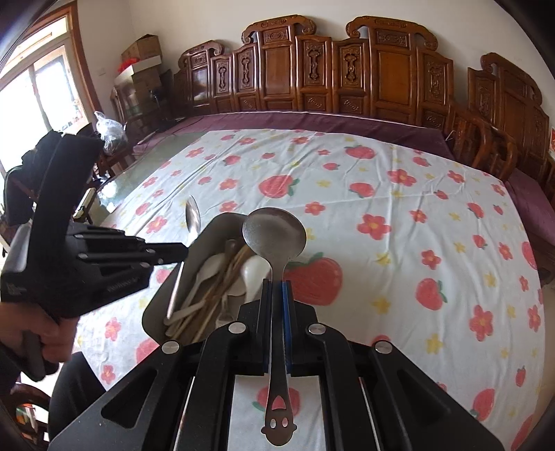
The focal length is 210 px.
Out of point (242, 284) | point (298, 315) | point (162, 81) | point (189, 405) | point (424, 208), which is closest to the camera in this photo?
point (189, 405)

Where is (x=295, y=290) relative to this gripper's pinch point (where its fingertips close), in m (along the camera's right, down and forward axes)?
(0.024, 0.037, 0.145)

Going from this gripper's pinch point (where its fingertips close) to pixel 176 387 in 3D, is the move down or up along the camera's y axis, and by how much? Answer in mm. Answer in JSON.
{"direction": "down", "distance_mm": 17}

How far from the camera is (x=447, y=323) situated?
19.5 cm

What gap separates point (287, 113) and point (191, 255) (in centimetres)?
113.0

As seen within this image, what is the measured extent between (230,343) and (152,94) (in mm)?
1925

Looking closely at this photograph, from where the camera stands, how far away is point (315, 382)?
0.191 m

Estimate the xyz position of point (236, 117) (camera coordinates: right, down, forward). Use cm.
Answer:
(-25.5, -75.7, 122.2)

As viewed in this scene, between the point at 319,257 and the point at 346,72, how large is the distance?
115.0cm

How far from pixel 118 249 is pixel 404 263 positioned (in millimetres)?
352

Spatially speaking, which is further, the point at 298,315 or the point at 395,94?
the point at 395,94

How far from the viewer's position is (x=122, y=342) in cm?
23.8

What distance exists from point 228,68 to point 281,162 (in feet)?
4.175

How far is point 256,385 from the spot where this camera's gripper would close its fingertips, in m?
0.151

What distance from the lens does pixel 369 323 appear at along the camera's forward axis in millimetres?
225

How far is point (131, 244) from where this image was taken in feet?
0.542

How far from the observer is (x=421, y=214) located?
12.78 inches

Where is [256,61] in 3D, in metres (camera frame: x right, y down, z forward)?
(-0.130, -1.137, 1.067)

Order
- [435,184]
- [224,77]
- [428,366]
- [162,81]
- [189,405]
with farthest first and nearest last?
[162,81], [224,77], [435,184], [428,366], [189,405]

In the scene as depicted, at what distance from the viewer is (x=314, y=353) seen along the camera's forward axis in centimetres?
7.1

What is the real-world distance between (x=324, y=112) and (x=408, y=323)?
1207 mm

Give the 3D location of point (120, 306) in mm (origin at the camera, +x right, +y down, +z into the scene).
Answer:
(-272, 127, 284)

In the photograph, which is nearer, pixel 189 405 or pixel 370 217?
pixel 189 405

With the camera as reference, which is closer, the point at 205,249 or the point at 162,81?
the point at 205,249

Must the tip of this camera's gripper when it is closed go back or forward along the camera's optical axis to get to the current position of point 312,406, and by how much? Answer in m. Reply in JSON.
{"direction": "forward", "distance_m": 0.042}

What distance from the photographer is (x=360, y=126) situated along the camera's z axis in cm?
87.7

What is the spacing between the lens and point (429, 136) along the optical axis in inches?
29.92
